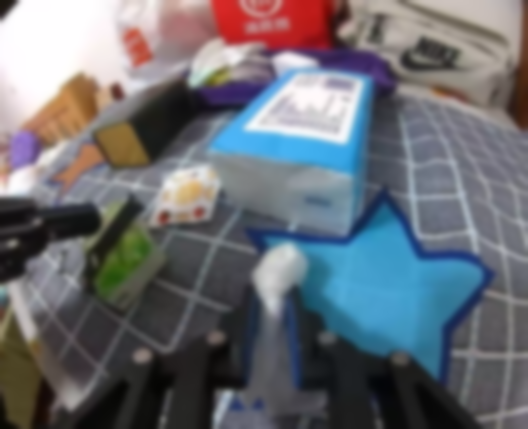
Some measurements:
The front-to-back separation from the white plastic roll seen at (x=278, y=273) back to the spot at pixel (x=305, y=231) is 44mm.
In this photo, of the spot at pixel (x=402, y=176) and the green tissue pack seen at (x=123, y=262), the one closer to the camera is the green tissue pack seen at (x=123, y=262).
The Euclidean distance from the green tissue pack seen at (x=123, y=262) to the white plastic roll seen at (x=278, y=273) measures 103mm.
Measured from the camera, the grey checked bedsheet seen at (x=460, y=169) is 152mm away.
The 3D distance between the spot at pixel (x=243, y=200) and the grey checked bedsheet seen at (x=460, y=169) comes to 186mm.
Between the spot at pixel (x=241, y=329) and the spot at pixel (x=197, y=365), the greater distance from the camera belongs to the spot at pixel (x=241, y=329).
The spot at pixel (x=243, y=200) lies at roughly 163mm from the camera.
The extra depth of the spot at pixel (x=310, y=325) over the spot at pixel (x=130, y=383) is 35mm.
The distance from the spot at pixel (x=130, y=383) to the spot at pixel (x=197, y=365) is 23mm.
